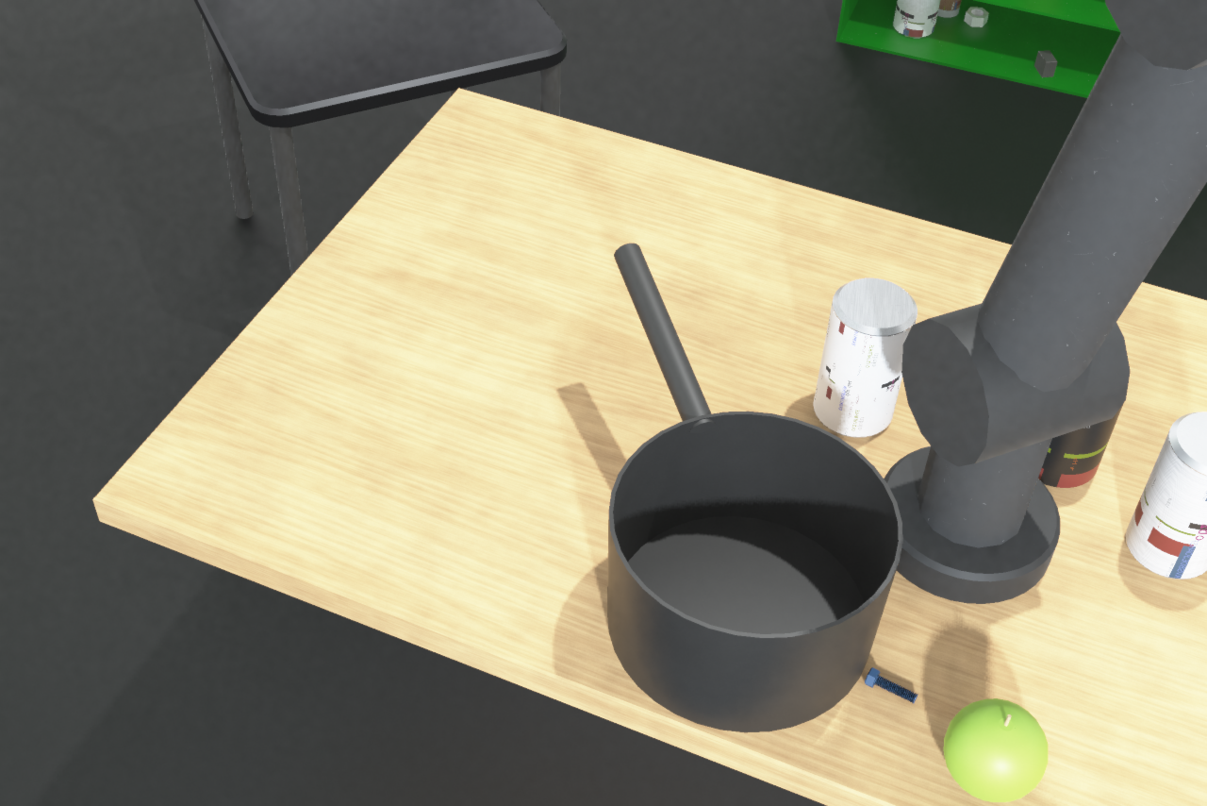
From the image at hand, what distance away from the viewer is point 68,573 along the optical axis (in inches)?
78.75

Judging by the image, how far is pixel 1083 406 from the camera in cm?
103.0

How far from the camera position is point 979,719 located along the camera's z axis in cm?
100.3

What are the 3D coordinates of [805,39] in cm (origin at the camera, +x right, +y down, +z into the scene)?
(38.8, -69.7, 294.5)

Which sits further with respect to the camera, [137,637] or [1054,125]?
[1054,125]

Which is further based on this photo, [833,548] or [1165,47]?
[833,548]

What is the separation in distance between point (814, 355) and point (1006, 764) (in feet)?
1.447

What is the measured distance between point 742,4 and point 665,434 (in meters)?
2.103

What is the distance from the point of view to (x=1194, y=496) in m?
1.098

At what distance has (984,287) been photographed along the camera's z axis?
1393mm

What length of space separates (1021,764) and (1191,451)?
0.268 metres

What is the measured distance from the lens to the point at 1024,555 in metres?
1.131

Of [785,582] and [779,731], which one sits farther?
[785,582]

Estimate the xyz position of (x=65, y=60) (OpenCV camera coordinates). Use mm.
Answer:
(-986, -626, 2813)

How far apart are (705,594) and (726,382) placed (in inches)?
8.97

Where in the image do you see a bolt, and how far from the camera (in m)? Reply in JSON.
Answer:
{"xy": [888, 685], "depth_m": 1.079}

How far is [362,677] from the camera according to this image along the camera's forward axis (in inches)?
74.95

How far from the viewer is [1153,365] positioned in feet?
4.359
